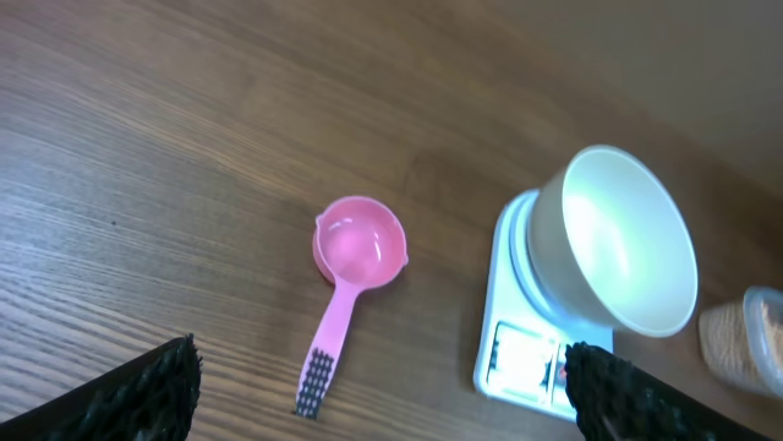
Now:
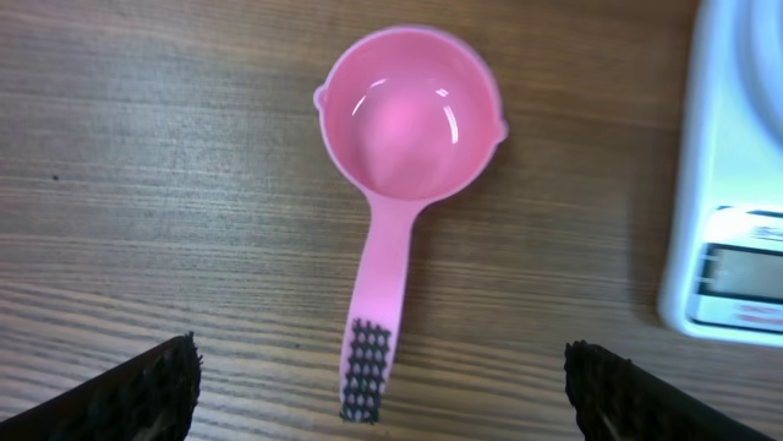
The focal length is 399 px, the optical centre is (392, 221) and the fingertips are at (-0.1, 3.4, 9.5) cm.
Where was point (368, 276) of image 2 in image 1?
[327, 323]
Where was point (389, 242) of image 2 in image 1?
[343, 305]
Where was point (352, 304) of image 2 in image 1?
[314, 339]
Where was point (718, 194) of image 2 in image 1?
[500, 313]
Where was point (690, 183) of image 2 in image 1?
[489, 305]
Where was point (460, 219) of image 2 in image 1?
[373, 308]
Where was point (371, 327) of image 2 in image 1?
[323, 355]
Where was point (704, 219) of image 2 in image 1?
[493, 327]
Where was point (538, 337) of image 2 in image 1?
[408, 389]
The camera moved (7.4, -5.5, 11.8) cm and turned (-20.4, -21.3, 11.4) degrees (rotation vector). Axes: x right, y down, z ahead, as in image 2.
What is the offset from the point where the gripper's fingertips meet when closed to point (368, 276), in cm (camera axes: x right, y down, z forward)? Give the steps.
In image 1: (327, 323)
Lens distortion: small
Corrected for the turn = (327, 323) rotated by (20.4, 21.3, -11.4) degrees = (485, 174)
Disparity in x = 485 - 368 = 117 px
Pixels from centre = 485 - 392 = 93 px
Depth = (focal length · move right - pixels from centre · move ahead) / disparity = (399 · 7.4 - 93 · 11.8) / 117 = (2952.6 - 1097.4) / 117 = 1855.2 / 117 = 15.9 cm
Right of the camera = (x - centre x) · depth / focal length = (368 - 392) · 15.9 / 399 = -1.0 cm
Down from the camera = (y - centre y) · depth / focal length = (276 - 221) · 15.9 / 399 = 2.2 cm
From the fingertips = (right, down, depth) - fingertips = (-1.0, 2.2, 15.9) - (-0.1, 3.4, 9.5) = (-0.9, -1.2, 6.4) cm
Would the fingertips close on that exact spot? no
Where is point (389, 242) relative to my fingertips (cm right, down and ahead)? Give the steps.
In image 1: (343, 305)
Lens distortion: small
Corrected for the turn = (343, 305) rotated by (20.4, 21.3, -11.4) degrees = (498, 154)
Disparity in x = 498 - 389 = 109 px
Pixels from centre = 498 - 392 = 106 px
Depth = (focal length · move right - pixels from centre · move ahead) / disparity = (399 · 7.4 - 106 · 11.8) / 109 = (2952.6 - 1250.8) / 109 = 1701.8 / 109 = 15.6 cm
Right of the camera = (x - centre x) · depth / focal length = (389 - 392) · 15.6 / 399 = -0.1 cm
Down from the camera = (y - centre y) · depth / focal length = (242 - 221) · 15.6 / 399 = 0.8 cm
From the fingertips = (right, down, depth) - fingertips = (-0.1, 0.8, 15.6) - (-0.1, 3.4, 9.5) = (0.0, -2.6, 6.1) cm
Would the fingertips close on that exact spot? no
